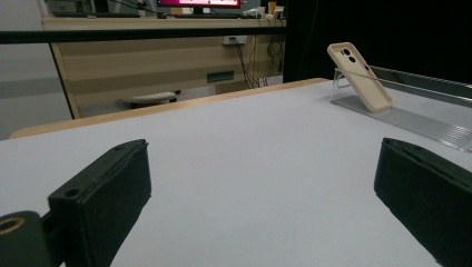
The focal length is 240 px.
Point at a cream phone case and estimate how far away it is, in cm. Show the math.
Location: (343, 52)
Edge pixels: (337, 43), (383, 108)
Size in the image = √((383 - 337)² + (108 - 43)²) = 80 px
Actual size ≈ 16.9 cm
Distance from the camera = focal length · actual size / size in the image = 240 · 16.9 / 80 = 50.7 cm
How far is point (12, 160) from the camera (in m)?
0.301
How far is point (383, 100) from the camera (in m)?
0.492
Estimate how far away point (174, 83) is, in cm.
152.9
